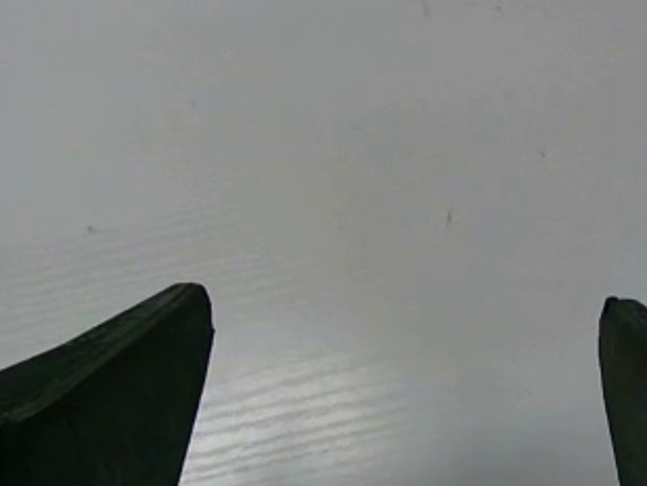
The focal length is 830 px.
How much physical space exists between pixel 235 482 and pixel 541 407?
0.12 meters

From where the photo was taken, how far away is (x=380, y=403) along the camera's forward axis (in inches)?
12.34

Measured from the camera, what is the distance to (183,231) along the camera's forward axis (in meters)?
0.33

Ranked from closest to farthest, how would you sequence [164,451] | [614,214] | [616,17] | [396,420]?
[164,451], [396,420], [614,214], [616,17]

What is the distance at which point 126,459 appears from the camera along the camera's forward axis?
0.382 ft

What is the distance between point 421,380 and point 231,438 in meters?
0.07

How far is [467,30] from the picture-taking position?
1.170 ft

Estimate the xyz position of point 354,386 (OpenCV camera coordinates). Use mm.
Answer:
(13, 54, 315)

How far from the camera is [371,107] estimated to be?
0.35 metres

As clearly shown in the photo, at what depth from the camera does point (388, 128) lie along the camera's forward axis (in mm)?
344

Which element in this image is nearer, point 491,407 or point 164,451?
point 164,451

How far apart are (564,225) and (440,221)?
0.05m

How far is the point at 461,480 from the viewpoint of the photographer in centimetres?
30.5

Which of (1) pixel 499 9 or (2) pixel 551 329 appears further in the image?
(1) pixel 499 9

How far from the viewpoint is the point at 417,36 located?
14.00 inches

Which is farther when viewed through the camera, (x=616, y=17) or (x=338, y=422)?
(x=616, y=17)

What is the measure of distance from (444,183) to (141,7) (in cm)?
15.0

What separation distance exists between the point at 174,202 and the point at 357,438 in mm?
117

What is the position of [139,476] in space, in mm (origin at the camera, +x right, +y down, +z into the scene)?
(-26, 33, 121)

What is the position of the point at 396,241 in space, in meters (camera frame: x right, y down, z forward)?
(0.030, 0.000, 0.330)

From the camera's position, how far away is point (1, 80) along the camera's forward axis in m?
0.35

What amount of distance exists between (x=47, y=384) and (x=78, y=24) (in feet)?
0.94

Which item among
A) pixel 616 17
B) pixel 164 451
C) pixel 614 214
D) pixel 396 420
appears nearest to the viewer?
pixel 164 451
